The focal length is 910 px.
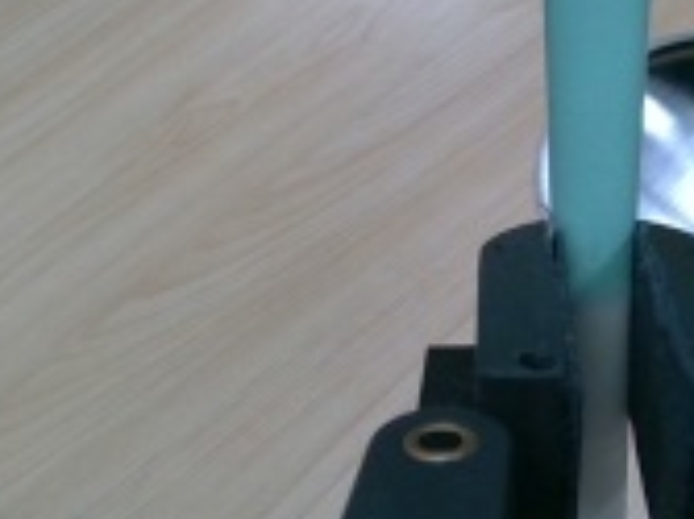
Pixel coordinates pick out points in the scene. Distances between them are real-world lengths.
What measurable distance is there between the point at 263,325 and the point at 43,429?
0.084 m

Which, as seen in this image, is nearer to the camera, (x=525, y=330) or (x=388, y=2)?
(x=525, y=330)

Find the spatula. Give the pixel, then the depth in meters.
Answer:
(600,2), 0.078 meters

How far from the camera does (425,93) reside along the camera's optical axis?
38.5 centimetres

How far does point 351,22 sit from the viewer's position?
416mm

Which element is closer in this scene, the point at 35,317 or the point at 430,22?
the point at 35,317

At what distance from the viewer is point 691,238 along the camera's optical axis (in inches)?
3.93

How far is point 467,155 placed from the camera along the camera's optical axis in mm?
363

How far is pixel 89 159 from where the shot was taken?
1.330ft

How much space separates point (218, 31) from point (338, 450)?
215mm

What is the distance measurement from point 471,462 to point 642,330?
0.034m

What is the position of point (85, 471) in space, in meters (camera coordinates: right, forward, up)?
(-0.088, 0.331, -0.073)

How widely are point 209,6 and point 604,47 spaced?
383 mm

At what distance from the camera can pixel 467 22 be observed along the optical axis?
401 millimetres

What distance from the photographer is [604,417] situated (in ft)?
0.368

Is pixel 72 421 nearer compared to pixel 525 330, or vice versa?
pixel 525 330

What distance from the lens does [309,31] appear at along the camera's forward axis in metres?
0.419

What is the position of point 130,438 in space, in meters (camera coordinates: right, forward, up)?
(-0.073, 0.334, -0.063)
